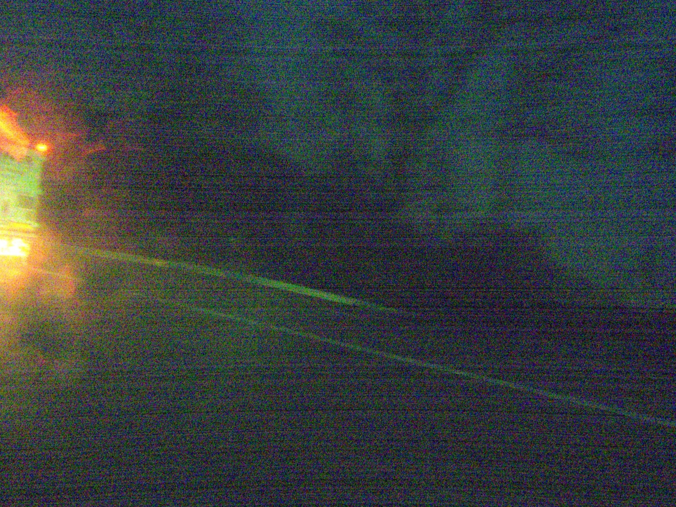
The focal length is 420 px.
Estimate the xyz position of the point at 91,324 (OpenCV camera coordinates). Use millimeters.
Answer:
(-3974, 1111, 6948)

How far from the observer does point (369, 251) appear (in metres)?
24.2

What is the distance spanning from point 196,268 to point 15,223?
6.73 m

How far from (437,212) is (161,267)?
2532cm

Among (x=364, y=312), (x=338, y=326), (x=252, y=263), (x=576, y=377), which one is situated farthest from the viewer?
(x=252, y=263)

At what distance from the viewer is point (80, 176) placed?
46.9 ft

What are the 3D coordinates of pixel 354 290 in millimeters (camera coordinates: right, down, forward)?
(951, 1962, 23007)

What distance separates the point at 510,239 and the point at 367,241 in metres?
7.85

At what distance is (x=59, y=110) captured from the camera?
1359cm

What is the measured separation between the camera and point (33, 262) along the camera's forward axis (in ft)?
44.7

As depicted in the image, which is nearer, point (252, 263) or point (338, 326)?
point (338, 326)

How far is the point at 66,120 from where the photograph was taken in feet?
45.2

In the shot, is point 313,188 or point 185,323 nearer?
point 185,323

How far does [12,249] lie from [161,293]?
5530 mm

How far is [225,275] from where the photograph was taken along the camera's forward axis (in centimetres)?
1861

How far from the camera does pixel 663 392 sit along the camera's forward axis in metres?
6.82

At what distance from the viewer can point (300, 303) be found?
60.0 feet

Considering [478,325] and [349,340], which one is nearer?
[349,340]

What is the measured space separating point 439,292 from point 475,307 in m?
2.69

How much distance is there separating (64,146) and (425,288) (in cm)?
1633

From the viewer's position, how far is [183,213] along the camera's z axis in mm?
50013

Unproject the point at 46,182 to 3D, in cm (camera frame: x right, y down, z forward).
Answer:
(-918, -215, 1378)

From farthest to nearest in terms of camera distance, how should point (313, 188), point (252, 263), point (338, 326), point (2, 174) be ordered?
point (252, 263) > point (313, 188) > point (2, 174) > point (338, 326)
